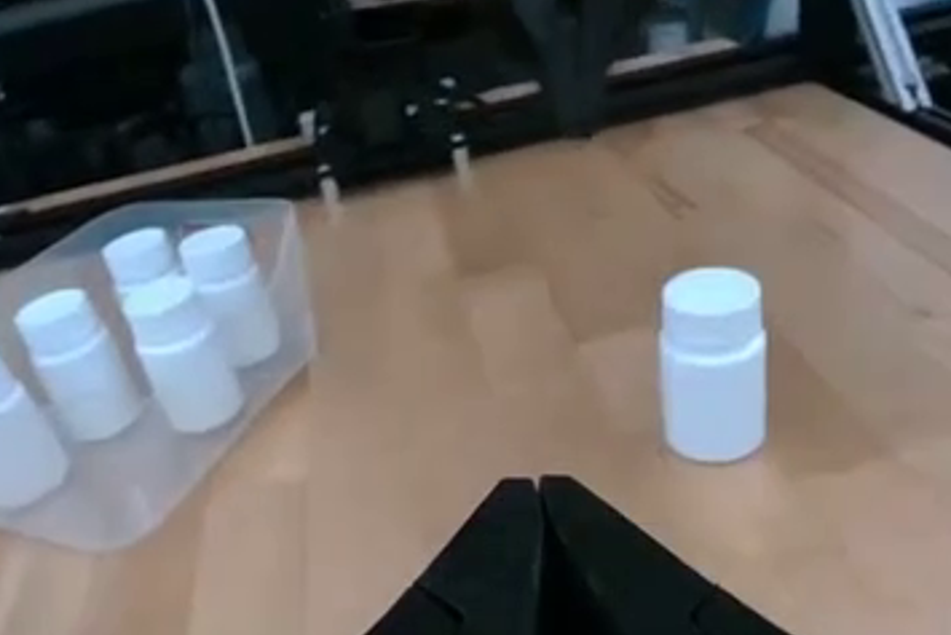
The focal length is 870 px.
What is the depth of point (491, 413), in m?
0.41
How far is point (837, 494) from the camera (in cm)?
32.3
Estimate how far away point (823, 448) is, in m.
0.34
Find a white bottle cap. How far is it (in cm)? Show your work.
Location: (162, 306)
Endpoints: (133, 325), (197, 297)
Span in the image = √((197 − 133)² + (325 − 297)²) = 70 px
Actual span ≈ 3.1 cm
Depth = focal length × actual span ÷ span in the image = 870 × 3.1 ÷ 70 = 38.5 cm
